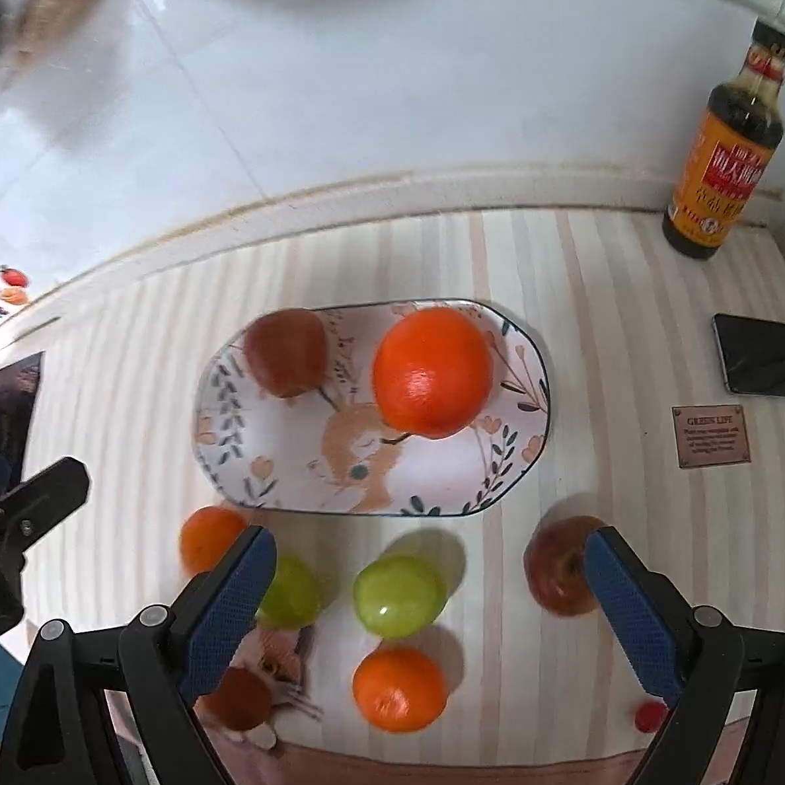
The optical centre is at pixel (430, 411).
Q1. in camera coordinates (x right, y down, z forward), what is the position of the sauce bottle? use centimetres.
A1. (22.5, -19.7, 19.3)

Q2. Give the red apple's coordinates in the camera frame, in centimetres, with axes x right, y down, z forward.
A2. (-9.8, -3.9, 27.2)

